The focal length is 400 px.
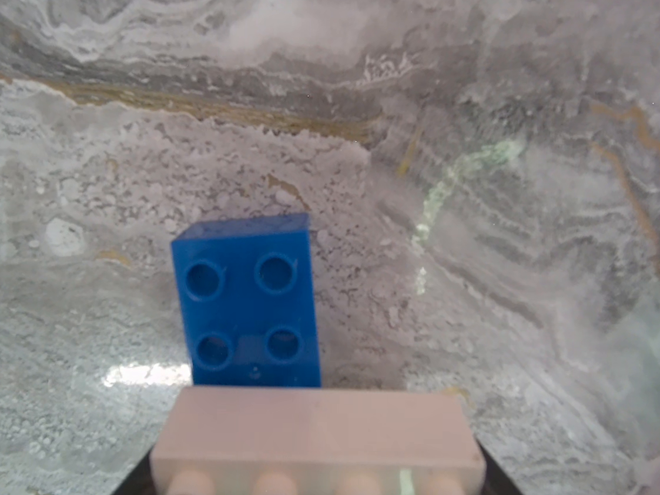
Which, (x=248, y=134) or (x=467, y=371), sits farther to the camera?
(x=467, y=371)

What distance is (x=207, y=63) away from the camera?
0.097 m

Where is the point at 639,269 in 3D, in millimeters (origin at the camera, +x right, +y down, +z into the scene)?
(88, 6, 117)

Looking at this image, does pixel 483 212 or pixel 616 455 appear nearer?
pixel 483 212

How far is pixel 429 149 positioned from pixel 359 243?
0.030m

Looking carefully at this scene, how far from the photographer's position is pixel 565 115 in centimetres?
10.5

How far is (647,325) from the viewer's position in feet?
0.401

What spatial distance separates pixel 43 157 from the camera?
10.0 cm

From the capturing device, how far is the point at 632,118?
0.349 feet

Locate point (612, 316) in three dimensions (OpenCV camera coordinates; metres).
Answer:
(0.082, 0.018, 0.121)

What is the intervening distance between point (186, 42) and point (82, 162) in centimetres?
4.0

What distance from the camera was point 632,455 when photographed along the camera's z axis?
133 millimetres

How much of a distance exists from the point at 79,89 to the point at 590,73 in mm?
130

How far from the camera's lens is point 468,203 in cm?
11.0

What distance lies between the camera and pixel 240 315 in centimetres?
8.8

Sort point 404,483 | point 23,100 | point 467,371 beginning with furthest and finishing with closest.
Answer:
point 467,371
point 23,100
point 404,483

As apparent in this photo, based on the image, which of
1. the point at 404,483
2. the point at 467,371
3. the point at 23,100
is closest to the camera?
the point at 404,483

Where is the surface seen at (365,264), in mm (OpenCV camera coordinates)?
(10, 4, 112)

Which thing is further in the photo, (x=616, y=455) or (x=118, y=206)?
(x=616, y=455)

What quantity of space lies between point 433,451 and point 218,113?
8.6 cm

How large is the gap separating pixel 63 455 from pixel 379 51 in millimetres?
146

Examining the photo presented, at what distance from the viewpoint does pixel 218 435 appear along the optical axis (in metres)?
0.077

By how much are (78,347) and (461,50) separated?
130 millimetres
